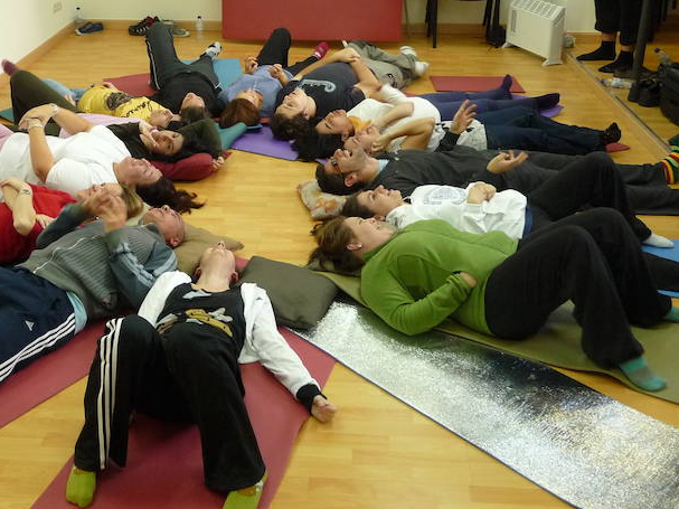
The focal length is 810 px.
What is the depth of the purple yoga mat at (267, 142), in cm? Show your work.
Endpoints: (231, 144), (297, 156)
Real size ≈ 36.4 cm
Size in the image = sqrt((297 - 231)^2 + (156 - 144)^2) = 67 px
Depth = focal length * real size / size in the image = 810 * 36.4 / 67 = 440.1 cm
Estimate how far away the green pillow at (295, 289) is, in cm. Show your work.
Endpoints: (245, 264), (325, 315)
Real size ≈ 33.9 cm
Size in the image = sqrt((325 - 245)^2 + (315 - 264)^2) = 95 px
Depth = focal length * real size / size in the image = 810 * 33.9 / 95 = 289.0 cm
